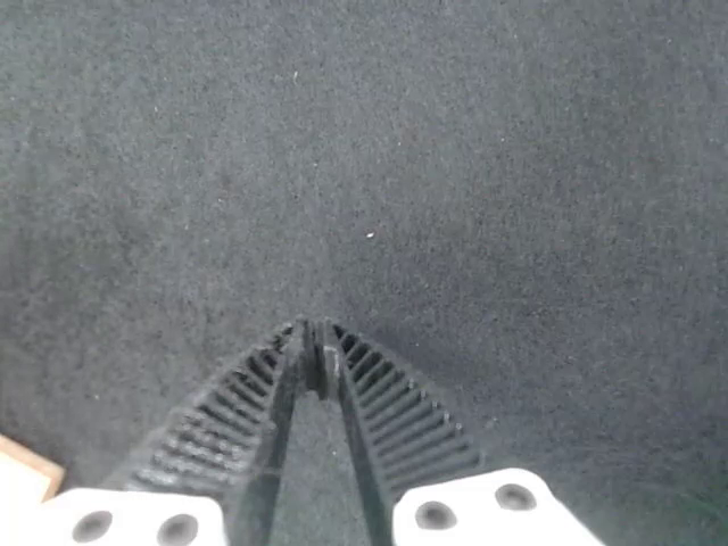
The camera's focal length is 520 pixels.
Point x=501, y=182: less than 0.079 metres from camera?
no

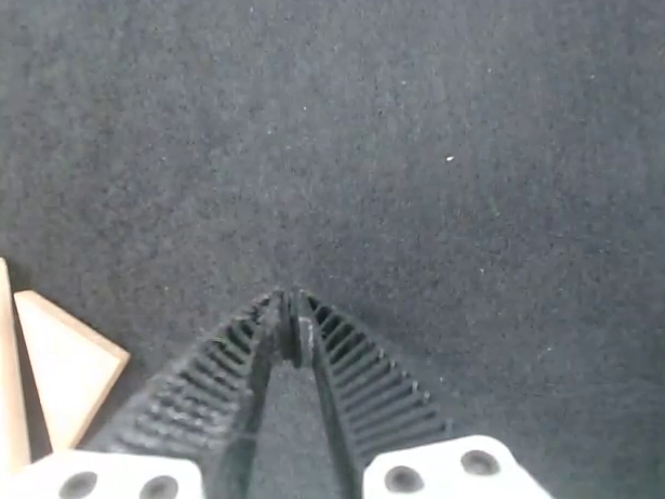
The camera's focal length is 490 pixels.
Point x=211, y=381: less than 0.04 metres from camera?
no

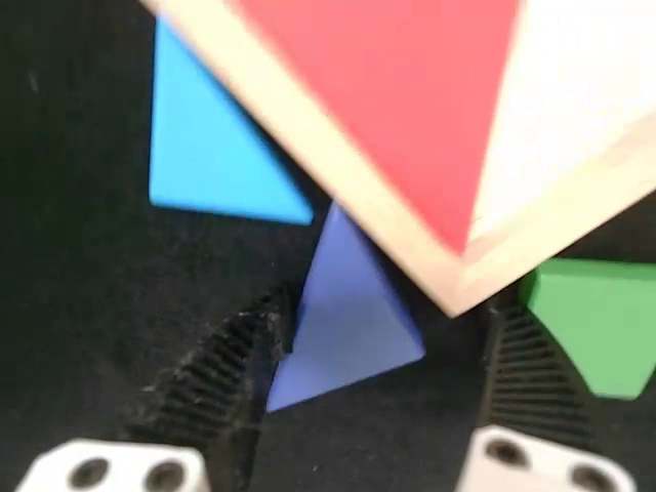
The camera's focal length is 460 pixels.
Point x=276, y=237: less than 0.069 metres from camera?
no

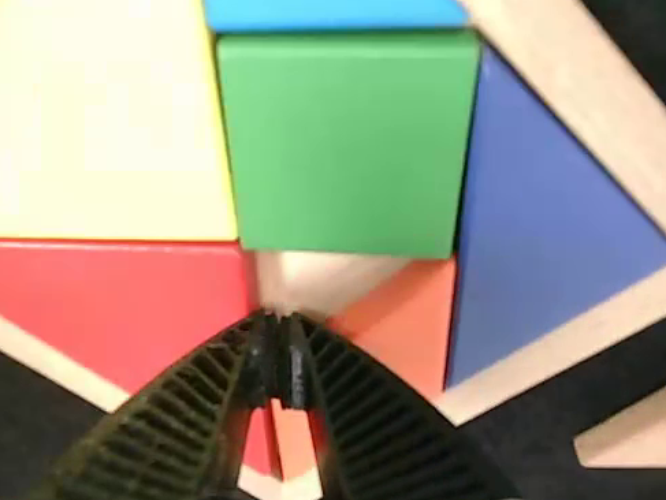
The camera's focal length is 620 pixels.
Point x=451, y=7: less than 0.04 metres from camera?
no

